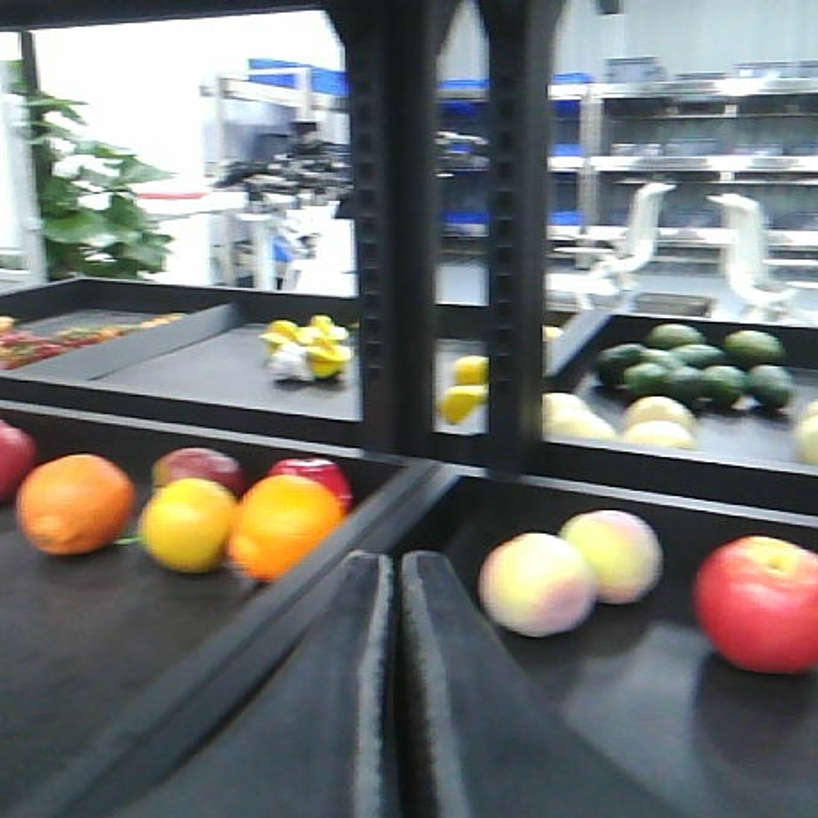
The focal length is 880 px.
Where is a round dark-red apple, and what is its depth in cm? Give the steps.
Position in the image: (772, 600)
Edge pixels: (764, 670), (780, 541)
Span in the image = √((780 - 764)² + (670 - 541)²) = 130 px
Actual span ≈ 9.1 cm
Distance = focal length × actual span / span in the image = 880 × 9.1 / 130 = 61.6 cm
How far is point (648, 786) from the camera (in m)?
0.523
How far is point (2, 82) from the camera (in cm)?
182.1
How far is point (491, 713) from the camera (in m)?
0.079
